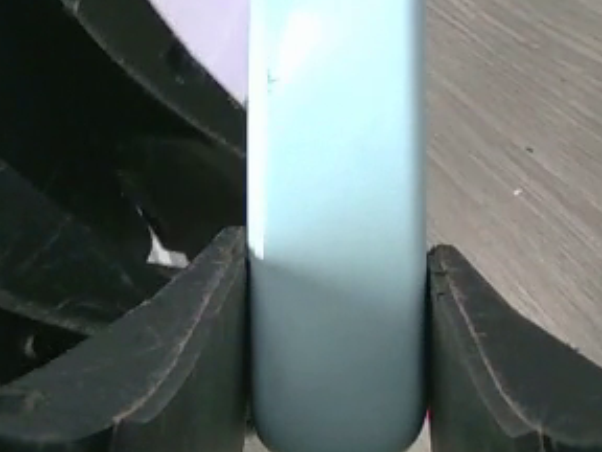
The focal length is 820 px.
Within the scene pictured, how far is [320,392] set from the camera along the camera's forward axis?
12.4cm

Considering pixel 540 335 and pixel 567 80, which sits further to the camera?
pixel 567 80

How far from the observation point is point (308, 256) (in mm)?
123

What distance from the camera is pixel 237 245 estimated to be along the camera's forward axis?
0.452 ft

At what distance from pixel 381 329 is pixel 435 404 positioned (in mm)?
17

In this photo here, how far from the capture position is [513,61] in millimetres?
338

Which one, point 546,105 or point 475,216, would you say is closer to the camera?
point 546,105

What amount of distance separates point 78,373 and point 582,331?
22.8cm

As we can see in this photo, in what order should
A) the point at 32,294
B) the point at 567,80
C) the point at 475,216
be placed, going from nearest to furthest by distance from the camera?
1. the point at 32,294
2. the point at 567,80
3. the point at 475,216

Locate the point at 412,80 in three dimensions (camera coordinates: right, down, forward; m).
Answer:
(0.017, -0.022, 0.123)

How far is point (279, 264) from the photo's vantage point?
12.4 centimetres

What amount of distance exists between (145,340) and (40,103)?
0.288 feet

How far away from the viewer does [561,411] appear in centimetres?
7.3

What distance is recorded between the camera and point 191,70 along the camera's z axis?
0.573 feet

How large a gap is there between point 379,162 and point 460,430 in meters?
0.04

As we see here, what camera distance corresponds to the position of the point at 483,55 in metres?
0.36

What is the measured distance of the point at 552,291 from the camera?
0.29m

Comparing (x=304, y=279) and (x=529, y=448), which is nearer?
(x=529, y=448)

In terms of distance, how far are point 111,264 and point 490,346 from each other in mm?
82

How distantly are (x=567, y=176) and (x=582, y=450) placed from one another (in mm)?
265

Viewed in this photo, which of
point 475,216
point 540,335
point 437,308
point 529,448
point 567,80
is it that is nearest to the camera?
point 529,448

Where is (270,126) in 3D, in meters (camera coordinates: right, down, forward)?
(-0.004, -0.015, 0.124)

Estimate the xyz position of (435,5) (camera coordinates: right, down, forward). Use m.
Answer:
(0.067, -0.109, 0.395)
